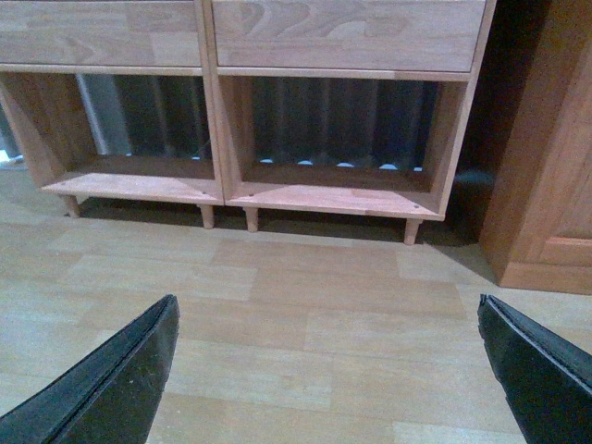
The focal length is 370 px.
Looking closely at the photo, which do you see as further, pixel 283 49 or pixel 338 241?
pixel 338 241

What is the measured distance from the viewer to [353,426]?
23.89 inches

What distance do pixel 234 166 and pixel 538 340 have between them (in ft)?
3.496

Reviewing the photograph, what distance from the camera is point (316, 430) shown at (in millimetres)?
605

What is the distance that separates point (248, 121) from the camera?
116.7 cm

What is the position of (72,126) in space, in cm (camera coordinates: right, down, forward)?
(-74.3, -33.4, 121.2)

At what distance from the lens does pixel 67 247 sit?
1.006 m

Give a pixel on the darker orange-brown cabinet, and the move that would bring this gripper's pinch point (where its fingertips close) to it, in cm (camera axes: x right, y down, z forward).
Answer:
(546, 177), offset (51.5, -12.6, 66.2)

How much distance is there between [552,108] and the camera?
0.732 metres

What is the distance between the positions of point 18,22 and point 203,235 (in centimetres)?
67.2

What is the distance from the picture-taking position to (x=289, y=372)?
68.9cm

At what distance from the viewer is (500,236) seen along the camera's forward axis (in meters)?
0.924

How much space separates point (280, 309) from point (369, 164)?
0.698m

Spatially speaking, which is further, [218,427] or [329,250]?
[329,250]

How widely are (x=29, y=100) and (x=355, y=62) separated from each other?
93.0 cm

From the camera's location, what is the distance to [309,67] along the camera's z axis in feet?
2.705

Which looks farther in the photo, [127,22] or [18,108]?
[18,108]

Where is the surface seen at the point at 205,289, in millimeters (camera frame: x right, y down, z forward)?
(-216, 150, 881)
